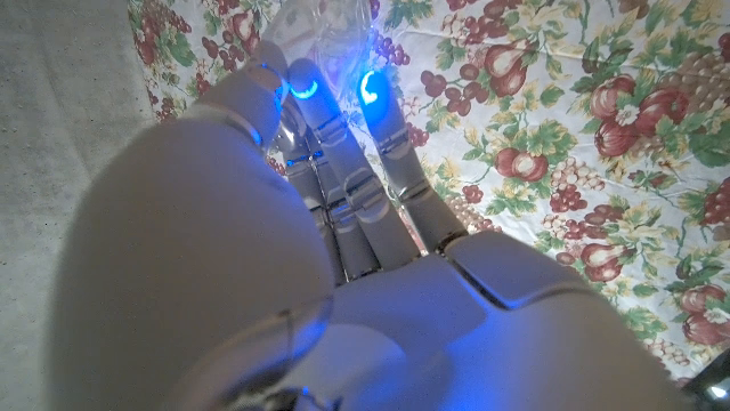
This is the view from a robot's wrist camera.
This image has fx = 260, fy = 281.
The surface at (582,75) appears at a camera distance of forty-five centimetres.
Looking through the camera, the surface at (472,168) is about fifty-six centimetres away.
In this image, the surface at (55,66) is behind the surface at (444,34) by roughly fifteen centimetres.
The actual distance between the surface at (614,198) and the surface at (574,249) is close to twelve centimetres.
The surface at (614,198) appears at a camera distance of fifty centimetres.
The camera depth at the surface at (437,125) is fifty-five centimetres.
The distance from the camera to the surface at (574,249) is fifty-five centimetres.
